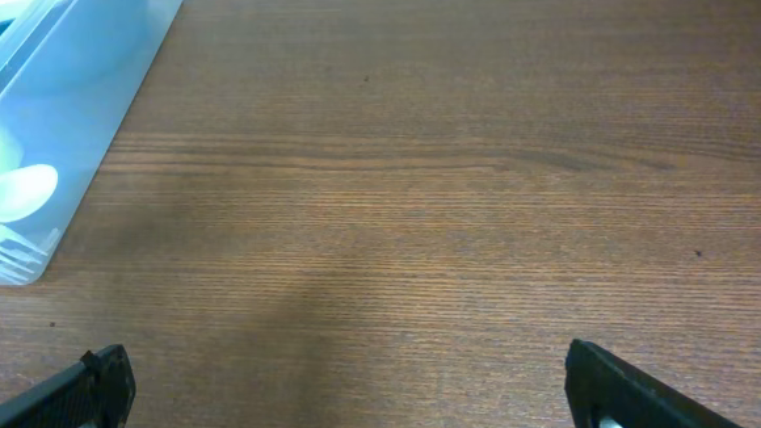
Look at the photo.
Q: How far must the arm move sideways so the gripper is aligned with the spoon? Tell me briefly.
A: About 16.3 centimetres to the left, I think.
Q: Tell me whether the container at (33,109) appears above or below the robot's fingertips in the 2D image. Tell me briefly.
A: The container at (33,109) appears above the robot's fingertips in the 2D image.
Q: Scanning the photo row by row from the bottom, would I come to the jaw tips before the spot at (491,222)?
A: Yep.
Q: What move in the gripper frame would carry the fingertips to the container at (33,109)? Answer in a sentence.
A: Shift 15.7 centimetres to the left, 2.9 centimetres up and 14.5 centimetres forward.
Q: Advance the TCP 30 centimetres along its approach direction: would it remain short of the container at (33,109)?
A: Nope.
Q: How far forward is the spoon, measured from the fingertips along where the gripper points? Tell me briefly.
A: Still 11.8 centimetres.
